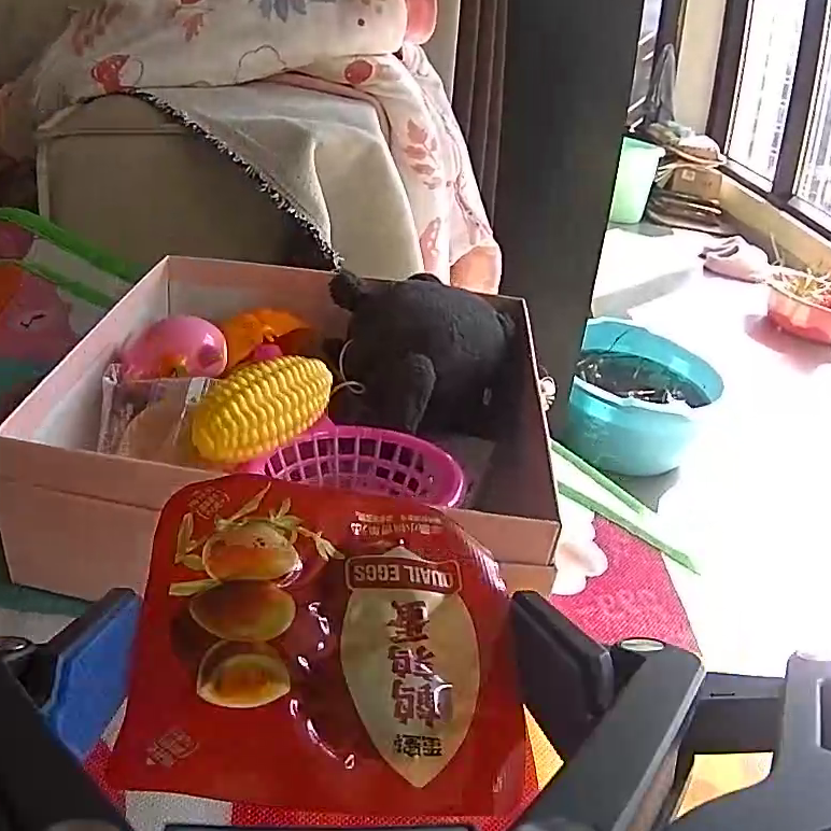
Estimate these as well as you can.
**Question:** In the camera's image, would moving the yellow toy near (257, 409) straight to the left head it toward the black plush animal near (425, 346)?
**Answer:** No

**Question:** A mislabeled point sits on the yellow toy although it was supposed to mark the black plush animal. Is the mistake an offset to the left or right?
**Answer:** Left

